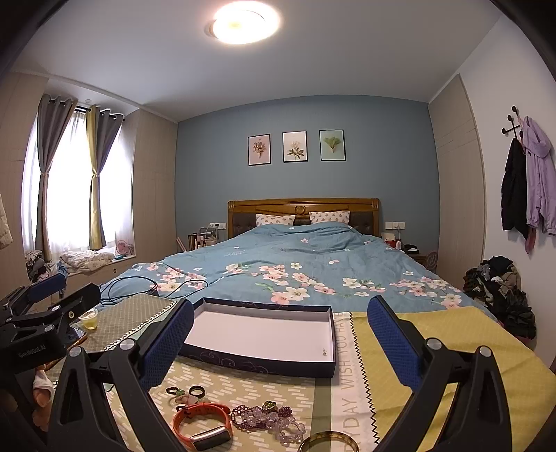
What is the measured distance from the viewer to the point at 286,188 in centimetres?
253.3

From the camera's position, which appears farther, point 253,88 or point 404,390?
point 253,88

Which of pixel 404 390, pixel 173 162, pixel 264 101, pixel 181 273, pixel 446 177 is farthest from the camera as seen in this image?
pixel 173 162

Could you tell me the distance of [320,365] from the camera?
255mm

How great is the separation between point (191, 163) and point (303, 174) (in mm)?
1634

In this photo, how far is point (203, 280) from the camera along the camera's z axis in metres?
1.017

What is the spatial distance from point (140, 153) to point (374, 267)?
2.824 meters

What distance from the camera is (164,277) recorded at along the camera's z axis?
998 mm

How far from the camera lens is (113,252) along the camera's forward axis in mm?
2037

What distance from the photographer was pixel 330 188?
2415 mm

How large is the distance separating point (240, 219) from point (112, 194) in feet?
5.860

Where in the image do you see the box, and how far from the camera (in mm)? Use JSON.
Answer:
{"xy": [257, 362], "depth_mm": 270}

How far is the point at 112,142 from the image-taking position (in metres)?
1.892

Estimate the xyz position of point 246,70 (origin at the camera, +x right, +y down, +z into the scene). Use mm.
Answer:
(-339, -1789, 1703)

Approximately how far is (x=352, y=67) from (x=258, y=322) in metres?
2.404

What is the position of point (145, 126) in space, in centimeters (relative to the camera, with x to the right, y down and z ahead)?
(-177.9, -152.3, 211.9)

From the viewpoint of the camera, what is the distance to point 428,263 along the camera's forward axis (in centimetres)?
217.8

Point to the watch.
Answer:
[201, 422]

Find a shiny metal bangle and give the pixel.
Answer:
(327, 442)

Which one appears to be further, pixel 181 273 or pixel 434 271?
pixel 434 271
